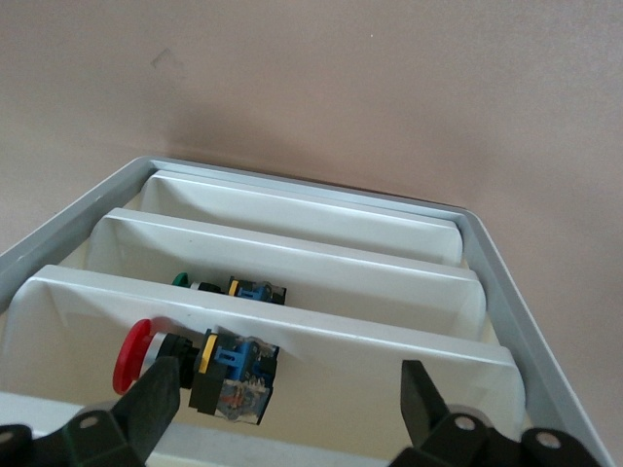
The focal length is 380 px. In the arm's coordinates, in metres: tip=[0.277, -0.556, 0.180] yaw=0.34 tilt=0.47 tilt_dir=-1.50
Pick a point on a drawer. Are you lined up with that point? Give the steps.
Drawer: pixel (291, 341)
Where the gripper would land: (302, 329)
Error right in the image ≈ -0.005 m
Error up in the image ≈ -0.007 m
Image right, in the arm's axes = (cos(yaw), sin(yaw)) = (cos(0.34), sin(0.34)) = (0.943, 0.333)
Image up, in the arm's axes = (-sin(yaw), cos(yaw)) = (-0.333, 0.943)
Move = error right × image right + error up × image up = -0.005 × (0.943, 0.333) + (-0.007) × (-0.333, 0.943) = (-0.002, -0.008) m
Goal = tip + move = (0.277, -0.556) + (-0.002, -0.008) = (0.275, -0.564) m
Distance to move = √((-0.002)² + (-0.008)²) = 0.008 m
Lined up (within 0.02 m)? 0.008 < 0.02, so yes
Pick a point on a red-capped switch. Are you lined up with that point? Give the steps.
Red-capped switch: pixel (190, 364)
Where the gripper would land: (302, 329)
Error right in the image ≈ -0.054 m
Error up in the image ≈ -0.013 m
Image right, in the arm's axes = (cos(yaw), sin(yaw)) = (cos(0.34), sin(0.34)) = (0.943, 0.333)
Image up, in the arm's axes = (-sin(yaw), cos(yaw)) = (-0.333, 0.943)
Move = error right × image right + error up × image up = -0.054 × (0.943, 0.333) + (-0.013) × (-0.333, 0.943) = (-0.047, -0.030) m
Goal = tip + move = (0.277, -0.556) + (-0.047, -0.030) = (0.230, -0.586) m
Distance to move = √((-0.047)² + (-0.030)²) = 0.056 m
Lined up (within 0.02 m)? 0.056 ≥ 0.02, so no
